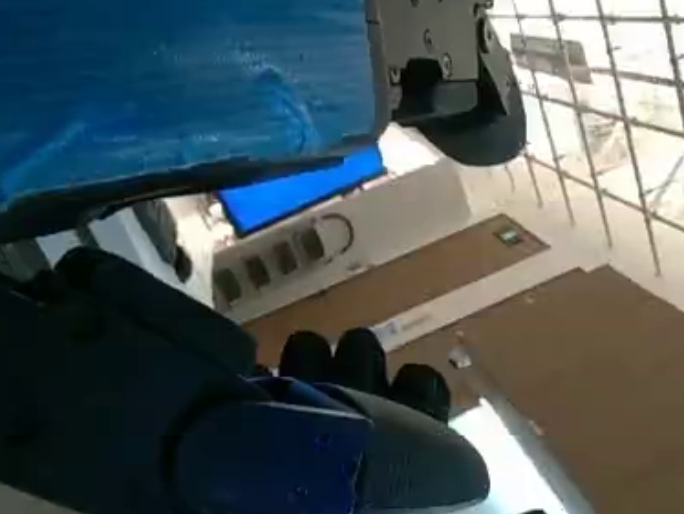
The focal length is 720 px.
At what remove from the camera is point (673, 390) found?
8.824 ft

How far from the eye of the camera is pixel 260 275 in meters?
4.66

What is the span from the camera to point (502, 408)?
115.90 inches

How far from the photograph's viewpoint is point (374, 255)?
468.7 centimetres

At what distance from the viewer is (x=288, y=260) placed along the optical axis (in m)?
4.66

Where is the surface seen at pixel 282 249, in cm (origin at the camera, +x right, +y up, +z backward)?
(-37.6, 4.6, -467.2)

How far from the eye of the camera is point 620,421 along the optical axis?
2637 mm

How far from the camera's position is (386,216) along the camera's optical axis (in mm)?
4683

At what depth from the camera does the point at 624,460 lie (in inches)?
97.16

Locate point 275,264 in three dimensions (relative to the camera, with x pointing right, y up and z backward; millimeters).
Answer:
(-422, -48, -4661)

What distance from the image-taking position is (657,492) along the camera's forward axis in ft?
7.52
